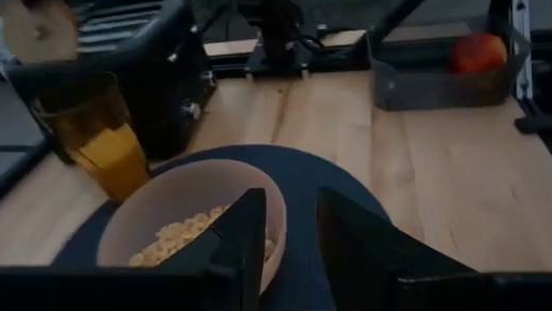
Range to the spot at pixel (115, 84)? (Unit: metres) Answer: 0.368 metres.
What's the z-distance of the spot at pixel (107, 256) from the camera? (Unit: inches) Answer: 12.4 inches.
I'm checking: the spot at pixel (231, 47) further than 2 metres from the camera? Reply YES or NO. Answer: NO.
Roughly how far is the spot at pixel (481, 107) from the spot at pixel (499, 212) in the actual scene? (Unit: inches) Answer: 8.1 inches.
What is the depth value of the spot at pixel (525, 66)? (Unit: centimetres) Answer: 50.1 centimetres.
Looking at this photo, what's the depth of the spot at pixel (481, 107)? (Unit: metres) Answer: 0.505 metres.
